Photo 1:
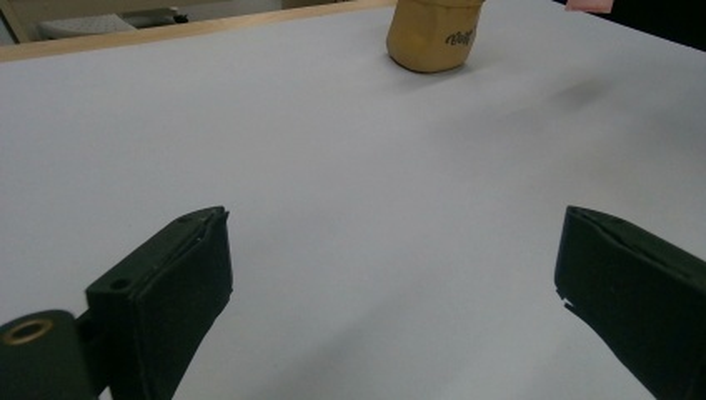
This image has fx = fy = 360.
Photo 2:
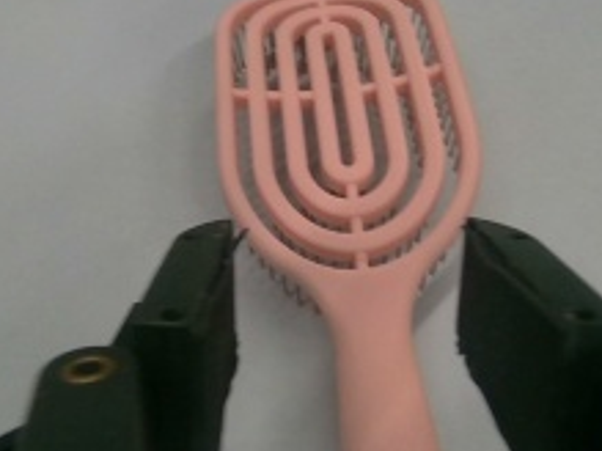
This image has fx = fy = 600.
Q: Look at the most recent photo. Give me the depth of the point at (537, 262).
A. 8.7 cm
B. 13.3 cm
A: A.
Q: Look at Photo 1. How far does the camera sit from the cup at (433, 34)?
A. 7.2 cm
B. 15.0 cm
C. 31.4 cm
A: C.
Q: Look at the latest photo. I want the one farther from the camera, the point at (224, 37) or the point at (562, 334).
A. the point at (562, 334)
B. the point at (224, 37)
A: B.
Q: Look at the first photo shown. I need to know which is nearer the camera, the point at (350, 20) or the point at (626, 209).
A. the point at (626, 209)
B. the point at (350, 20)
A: A.
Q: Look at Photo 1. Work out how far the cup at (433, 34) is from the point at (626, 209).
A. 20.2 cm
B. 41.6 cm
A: A.
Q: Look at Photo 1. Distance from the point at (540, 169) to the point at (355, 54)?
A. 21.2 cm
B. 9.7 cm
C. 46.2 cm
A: A.
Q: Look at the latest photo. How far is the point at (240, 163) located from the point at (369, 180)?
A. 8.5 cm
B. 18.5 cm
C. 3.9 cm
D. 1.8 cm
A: C.
